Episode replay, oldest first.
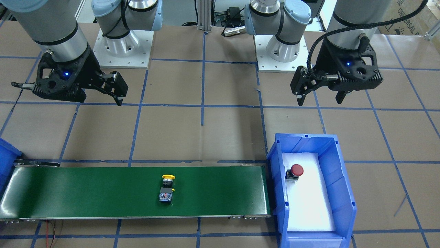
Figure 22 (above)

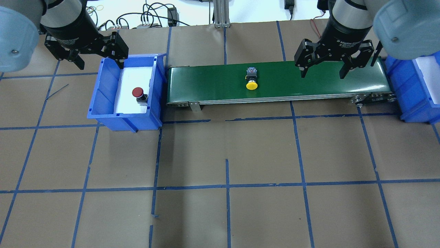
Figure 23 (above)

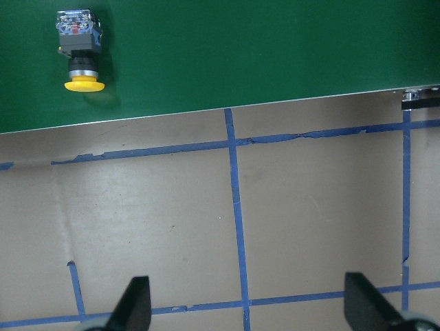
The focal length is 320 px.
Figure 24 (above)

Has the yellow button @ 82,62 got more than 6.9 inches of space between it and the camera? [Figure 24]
Yep
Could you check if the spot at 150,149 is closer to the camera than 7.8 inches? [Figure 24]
Nope
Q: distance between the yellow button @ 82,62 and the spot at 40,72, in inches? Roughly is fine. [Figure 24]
They're about 2 inches apart.
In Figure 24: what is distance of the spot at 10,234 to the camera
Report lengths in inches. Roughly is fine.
I'd say 18 inches.
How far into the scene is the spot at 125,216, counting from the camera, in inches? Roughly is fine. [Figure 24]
18 inches, roughly.
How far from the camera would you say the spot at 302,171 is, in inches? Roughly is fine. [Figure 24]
Somewhere near 18 inches.
